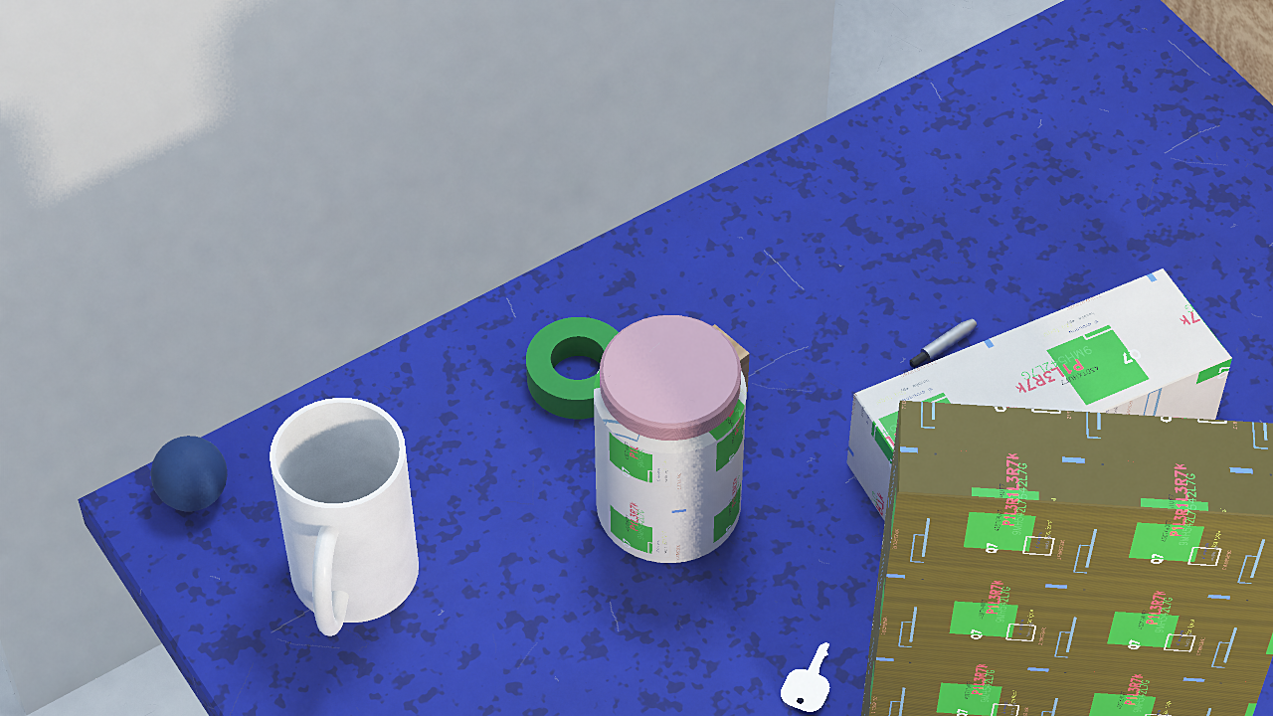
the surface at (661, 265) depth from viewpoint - 1.72 meters.
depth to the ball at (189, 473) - 1.58 meters.
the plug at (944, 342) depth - 1.68 meters.
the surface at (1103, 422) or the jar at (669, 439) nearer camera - The surface at (1103, 422).
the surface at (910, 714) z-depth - 1.42 meters.
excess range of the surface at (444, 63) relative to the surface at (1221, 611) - 0.75 meters.
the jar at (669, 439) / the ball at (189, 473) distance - 0.28 meters.
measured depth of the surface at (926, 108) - 1.80 meters.
